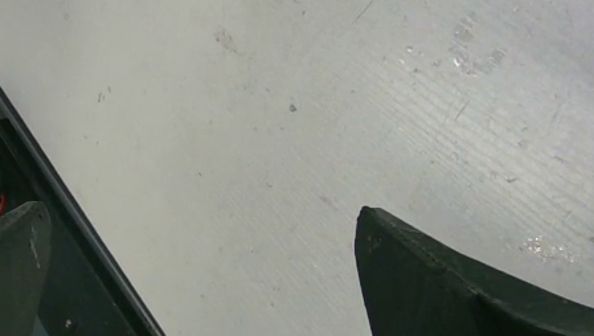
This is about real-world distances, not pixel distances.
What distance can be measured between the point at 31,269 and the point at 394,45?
0.663 feet

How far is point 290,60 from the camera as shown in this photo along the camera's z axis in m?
0.317

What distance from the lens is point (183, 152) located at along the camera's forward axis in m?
0.389

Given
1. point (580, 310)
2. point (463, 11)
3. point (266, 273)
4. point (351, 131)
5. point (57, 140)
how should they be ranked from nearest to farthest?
point (580, 310), point (463, 11), point (351, 131), point (266, 273), point (57, 140)

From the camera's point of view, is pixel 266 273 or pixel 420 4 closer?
pixel 420 4

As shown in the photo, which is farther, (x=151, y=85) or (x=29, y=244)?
(x=151, y=85)

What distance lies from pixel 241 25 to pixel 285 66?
0.041 metres

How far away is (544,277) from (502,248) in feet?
0.063

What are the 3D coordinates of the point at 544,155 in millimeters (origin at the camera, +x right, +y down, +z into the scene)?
(97, -5, 245)

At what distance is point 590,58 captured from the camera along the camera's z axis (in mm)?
228

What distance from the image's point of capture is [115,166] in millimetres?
446

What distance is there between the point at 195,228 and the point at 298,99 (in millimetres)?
130

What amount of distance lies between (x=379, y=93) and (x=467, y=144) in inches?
1.93

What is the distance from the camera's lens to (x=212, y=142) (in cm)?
36.9

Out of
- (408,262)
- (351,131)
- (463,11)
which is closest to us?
(408,262)

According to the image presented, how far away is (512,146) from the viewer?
0.827 feet

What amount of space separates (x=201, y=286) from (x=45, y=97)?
24.7 cm

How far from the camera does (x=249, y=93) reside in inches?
13.44

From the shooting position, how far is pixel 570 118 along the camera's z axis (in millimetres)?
237

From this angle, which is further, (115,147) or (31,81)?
(31,81)

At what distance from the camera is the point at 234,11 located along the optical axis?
338mm

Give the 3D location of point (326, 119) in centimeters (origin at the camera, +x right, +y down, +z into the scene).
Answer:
(1.4, -2.6, 30.9)

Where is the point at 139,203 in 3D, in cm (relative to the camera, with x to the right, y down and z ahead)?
(-12.2, 2.7, 43.2)
